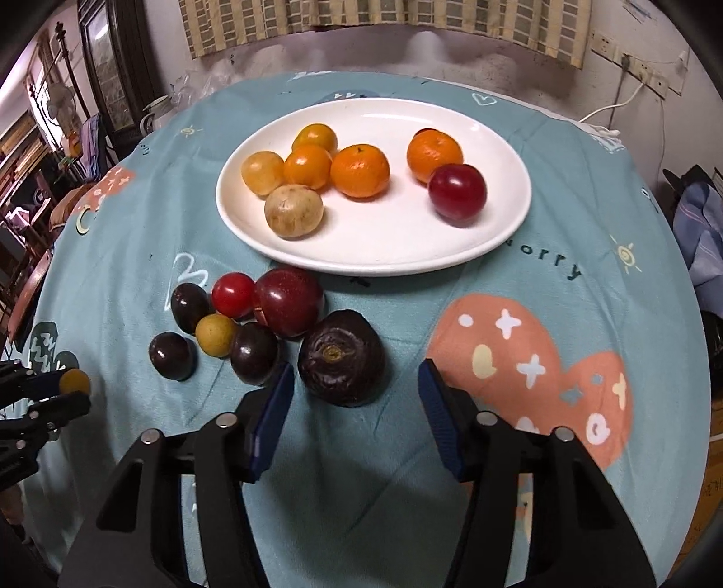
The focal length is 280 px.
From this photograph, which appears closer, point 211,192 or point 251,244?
point 251,244

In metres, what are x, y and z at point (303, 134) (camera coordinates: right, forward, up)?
(-0.048, 0.208, 0.140)

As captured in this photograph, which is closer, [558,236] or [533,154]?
[558,236]

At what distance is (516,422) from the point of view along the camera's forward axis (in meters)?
0.115

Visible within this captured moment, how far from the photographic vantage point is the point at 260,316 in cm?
14.1

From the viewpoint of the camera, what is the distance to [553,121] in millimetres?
292

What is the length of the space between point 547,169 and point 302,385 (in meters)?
0.296

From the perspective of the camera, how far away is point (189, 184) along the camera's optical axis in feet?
0.812

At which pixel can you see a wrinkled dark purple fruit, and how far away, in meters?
[341, 364], 0.126 meters

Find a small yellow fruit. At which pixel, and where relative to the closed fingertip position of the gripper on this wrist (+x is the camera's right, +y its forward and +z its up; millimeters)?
[215,334], offset (-79, 7, 15)

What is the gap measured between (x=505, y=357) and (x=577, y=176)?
244mm

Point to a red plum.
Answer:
[289, 308]

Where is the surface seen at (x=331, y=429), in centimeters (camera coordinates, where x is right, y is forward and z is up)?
(-1.3, 12.6, -6.6)

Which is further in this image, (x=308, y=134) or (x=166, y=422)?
(x=308, y=134)

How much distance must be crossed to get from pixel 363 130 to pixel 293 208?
16.1 centimetres

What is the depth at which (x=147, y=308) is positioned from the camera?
0.564 feet

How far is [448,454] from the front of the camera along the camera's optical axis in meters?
0.073

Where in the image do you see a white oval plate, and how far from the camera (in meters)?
(493, 138), 0.209 meters

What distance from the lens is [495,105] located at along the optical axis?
320mm

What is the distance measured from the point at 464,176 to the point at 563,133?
30.3 cm

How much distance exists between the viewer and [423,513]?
0.100 m

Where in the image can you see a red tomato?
(232, 294)
